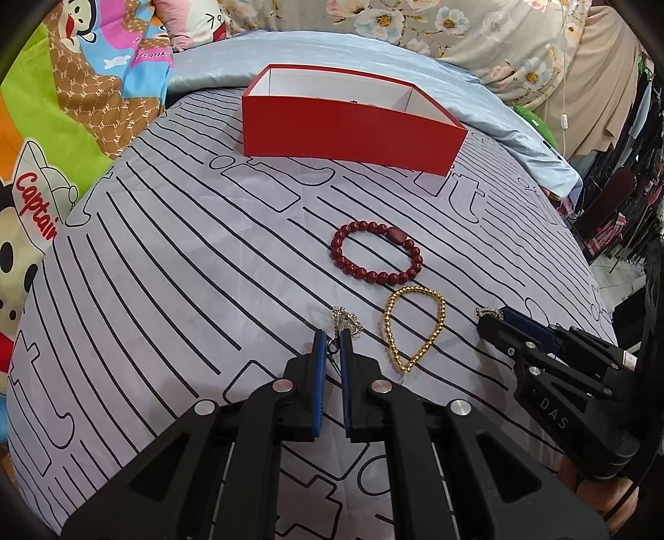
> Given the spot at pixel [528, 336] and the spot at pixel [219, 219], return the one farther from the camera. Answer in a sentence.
That's the spot at pixel [219, 219].
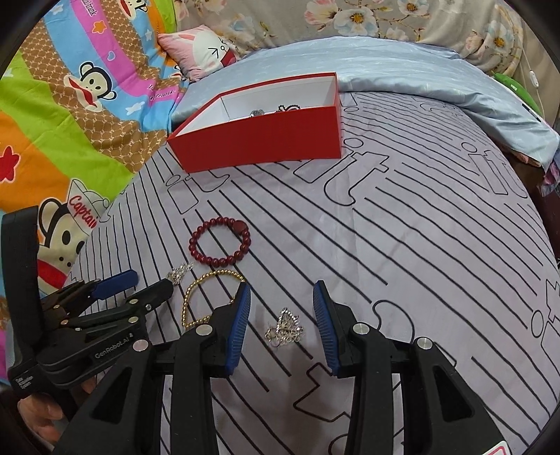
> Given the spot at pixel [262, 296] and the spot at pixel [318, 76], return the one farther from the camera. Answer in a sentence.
That's the spot at pixel [318, 76].
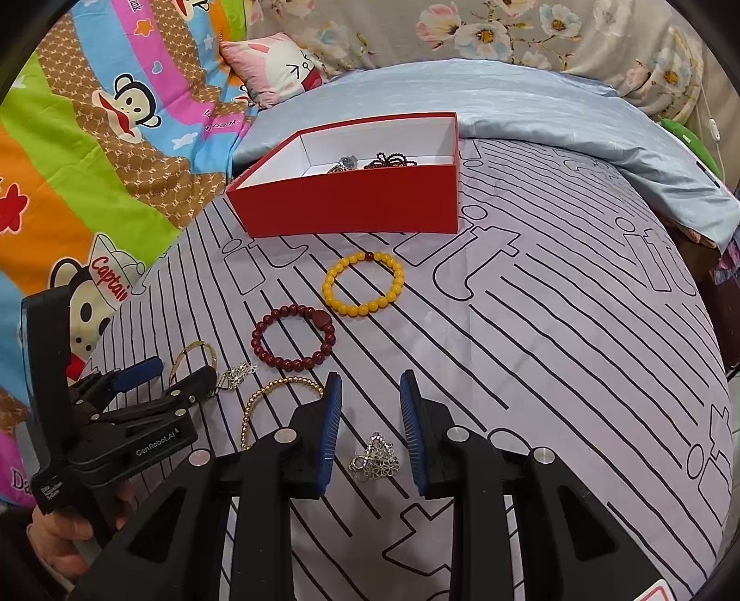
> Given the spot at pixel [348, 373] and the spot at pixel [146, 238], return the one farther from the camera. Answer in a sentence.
That's the spot at pixel [146, 238].
